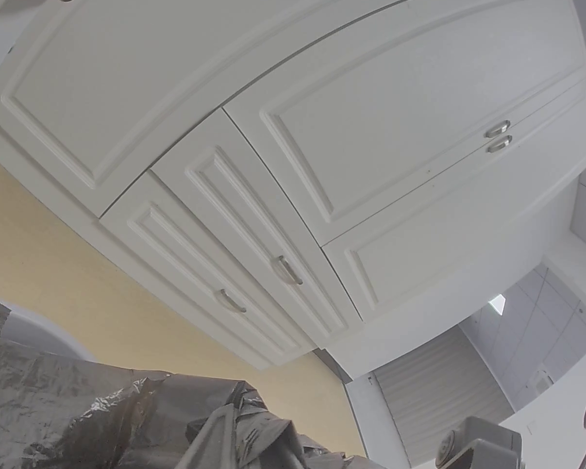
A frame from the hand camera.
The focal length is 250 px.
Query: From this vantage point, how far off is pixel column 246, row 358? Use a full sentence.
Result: From the viewpoint of this photo, pixel column 246, row 358 is 32.8 inches away.
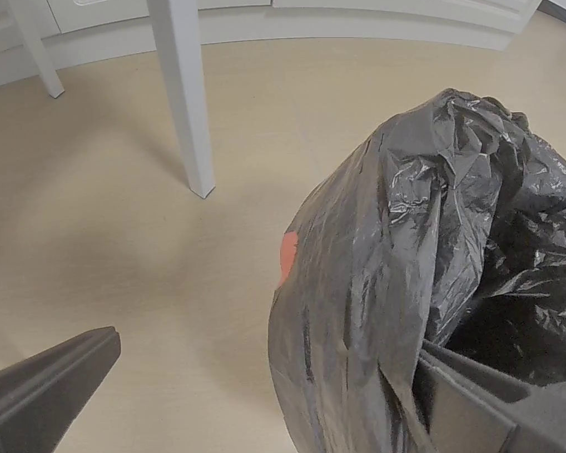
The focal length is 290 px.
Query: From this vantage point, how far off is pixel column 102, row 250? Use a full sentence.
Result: From the viewpoint of this photo, pixel column 102, row 250 is 12.9 inches away.
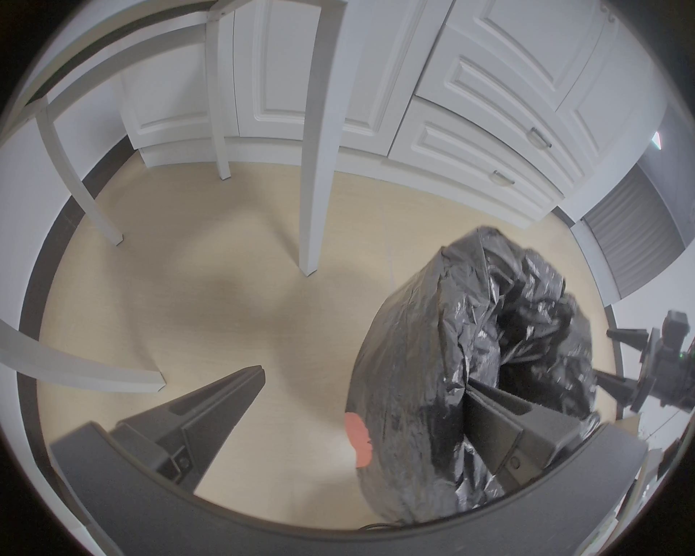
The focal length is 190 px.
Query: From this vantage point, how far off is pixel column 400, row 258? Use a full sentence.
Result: From the viewpoint of this photo, pixel column 400, row 258 is 16.3 inches away.
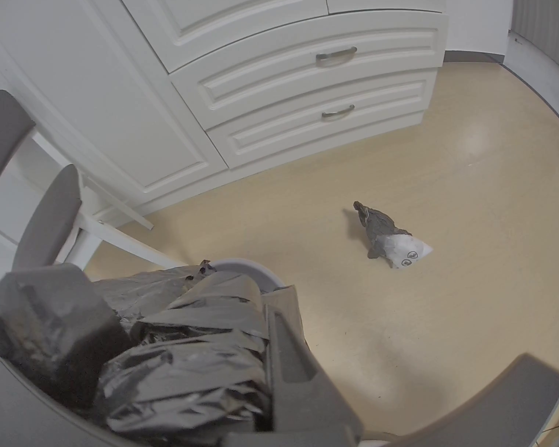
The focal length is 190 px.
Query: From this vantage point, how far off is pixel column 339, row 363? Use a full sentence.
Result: From the viewpoint of this photo, pixel column 339, row 363 is 15.6 inches away.
